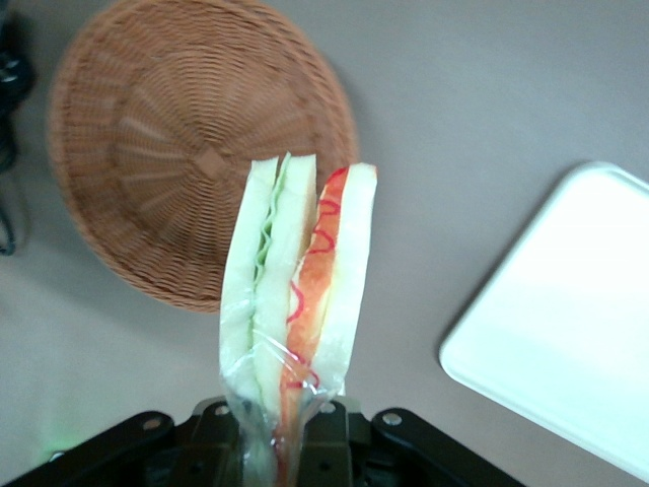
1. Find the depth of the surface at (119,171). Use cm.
41.2 cm.
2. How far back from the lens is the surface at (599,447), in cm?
45.4 cm.
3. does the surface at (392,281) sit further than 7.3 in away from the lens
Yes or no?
Yes.
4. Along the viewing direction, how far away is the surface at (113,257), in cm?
40.1 cm.
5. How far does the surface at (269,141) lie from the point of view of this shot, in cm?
37.9 cm.
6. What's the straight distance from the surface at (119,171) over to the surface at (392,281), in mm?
312 mm.
